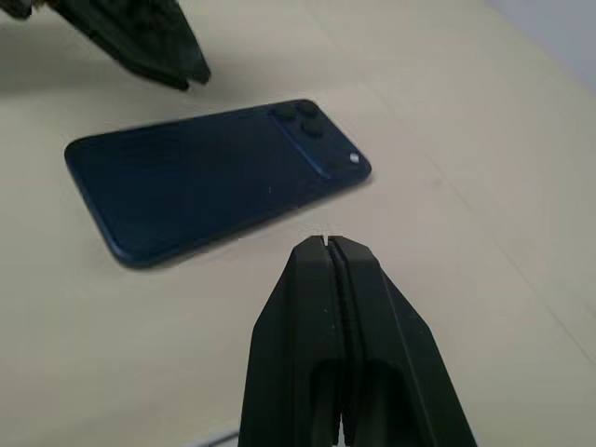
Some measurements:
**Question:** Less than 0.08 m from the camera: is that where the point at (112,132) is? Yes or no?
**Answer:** no

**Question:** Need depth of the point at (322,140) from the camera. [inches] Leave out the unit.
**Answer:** 8.9

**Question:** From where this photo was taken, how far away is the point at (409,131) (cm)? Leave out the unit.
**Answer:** 27.0

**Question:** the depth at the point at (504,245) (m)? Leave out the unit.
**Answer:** 0.220

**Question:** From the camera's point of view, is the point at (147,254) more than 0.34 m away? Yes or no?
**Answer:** no

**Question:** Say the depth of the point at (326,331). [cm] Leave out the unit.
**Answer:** 6.3

